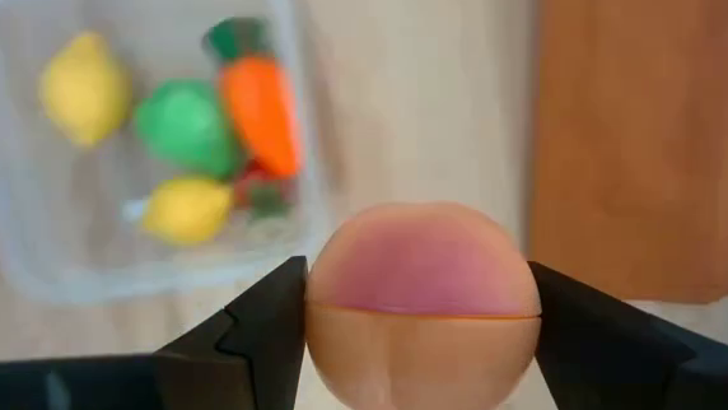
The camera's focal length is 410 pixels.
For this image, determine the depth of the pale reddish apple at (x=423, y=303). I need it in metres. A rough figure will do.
About 0.08 m.
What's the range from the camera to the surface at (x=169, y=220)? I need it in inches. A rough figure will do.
It's 9 in away.
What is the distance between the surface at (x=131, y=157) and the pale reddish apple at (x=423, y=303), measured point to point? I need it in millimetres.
Around 263 mm, point to point.
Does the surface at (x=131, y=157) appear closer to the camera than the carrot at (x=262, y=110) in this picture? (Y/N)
N
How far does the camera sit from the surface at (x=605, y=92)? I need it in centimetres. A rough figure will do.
26 cm from the camera.
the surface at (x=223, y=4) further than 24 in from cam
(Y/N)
N
